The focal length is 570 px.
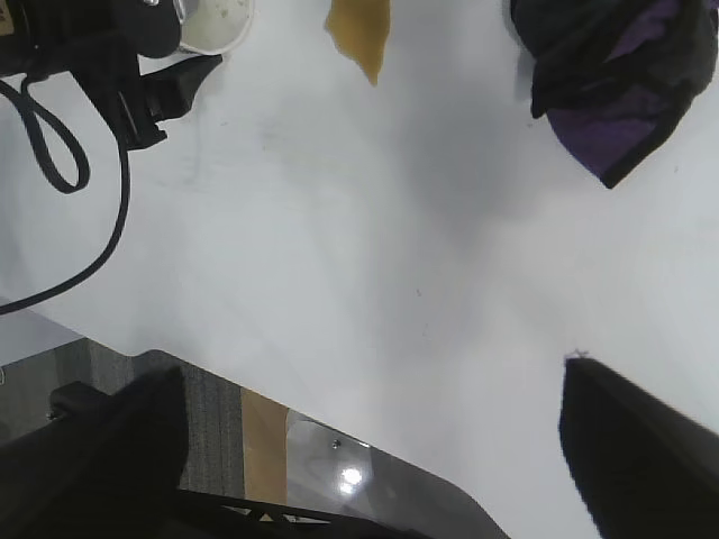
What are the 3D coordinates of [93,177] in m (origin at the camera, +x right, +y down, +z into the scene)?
(-0.240, -0.071, 0.518)

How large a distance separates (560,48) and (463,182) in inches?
3.93

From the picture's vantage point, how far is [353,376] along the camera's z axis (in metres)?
0.401

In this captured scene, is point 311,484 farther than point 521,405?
Yes

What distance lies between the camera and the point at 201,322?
1.560ft

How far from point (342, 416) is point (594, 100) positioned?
0.266 metres

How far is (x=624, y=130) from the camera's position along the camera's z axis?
269mm

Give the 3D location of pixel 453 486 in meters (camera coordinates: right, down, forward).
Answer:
(0.059, 0.150, 0.378)

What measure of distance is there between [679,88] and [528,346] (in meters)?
0.156

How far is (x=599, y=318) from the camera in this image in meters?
0.309

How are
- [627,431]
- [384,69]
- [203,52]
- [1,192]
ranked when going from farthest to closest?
[1,192]
[203,52]
[384,69]
[627,431]

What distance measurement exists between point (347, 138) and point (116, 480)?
0.999 feet

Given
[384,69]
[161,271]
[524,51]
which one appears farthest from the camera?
[161,271]

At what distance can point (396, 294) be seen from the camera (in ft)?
1.224

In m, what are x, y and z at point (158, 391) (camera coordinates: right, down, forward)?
(-0.037, 0.025, 0.106)

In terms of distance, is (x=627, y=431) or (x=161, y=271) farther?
(x=161, y=271)

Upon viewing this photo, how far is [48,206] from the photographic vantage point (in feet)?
1.848

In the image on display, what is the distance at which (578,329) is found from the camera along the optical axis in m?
0.316

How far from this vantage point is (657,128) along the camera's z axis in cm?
25.9

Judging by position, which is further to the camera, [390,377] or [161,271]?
[161,271]

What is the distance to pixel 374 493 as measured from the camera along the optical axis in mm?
460

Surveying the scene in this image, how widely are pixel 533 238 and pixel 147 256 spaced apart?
1.088 ft

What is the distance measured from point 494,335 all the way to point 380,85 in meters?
0.166
